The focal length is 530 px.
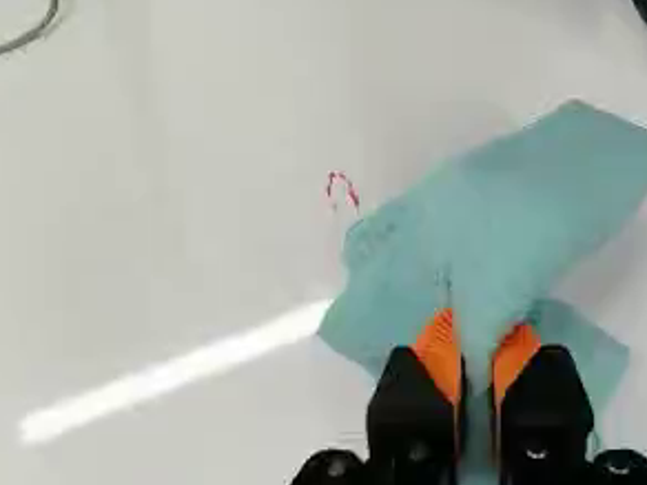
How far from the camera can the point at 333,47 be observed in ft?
1.161

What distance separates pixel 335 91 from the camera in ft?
1.135

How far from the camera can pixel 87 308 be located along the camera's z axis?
35.8 centimetres

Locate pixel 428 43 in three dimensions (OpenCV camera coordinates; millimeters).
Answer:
(67, -129, 336)

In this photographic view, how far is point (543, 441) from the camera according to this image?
119 mm

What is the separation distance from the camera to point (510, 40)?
32.0 cm

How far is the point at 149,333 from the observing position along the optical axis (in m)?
0.344

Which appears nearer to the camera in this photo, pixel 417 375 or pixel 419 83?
pixel 417 375

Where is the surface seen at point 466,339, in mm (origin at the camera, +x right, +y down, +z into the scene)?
(42, 29, 154)

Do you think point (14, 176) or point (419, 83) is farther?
point (14, 176)

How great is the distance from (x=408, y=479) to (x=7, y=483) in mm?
304

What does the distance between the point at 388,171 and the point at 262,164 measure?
0.256 feet

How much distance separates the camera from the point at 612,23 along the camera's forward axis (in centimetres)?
30.2

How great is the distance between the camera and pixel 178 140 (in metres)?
0.368

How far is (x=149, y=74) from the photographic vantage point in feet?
1.264

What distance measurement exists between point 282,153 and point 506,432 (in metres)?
0.254

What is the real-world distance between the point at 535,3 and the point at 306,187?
189 mm

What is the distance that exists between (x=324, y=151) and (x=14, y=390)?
222 mm

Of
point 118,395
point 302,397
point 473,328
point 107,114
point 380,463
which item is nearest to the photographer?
point 380,463

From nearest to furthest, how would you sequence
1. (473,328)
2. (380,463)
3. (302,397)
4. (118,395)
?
1. (380,463)
2. (473,328)
3. (302,397)
4. (118,395)

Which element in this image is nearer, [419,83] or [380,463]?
[380,463]

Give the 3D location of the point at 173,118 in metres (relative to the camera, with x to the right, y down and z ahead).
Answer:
(-0.089, -0.078, 0.373)

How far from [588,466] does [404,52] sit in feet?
0.934
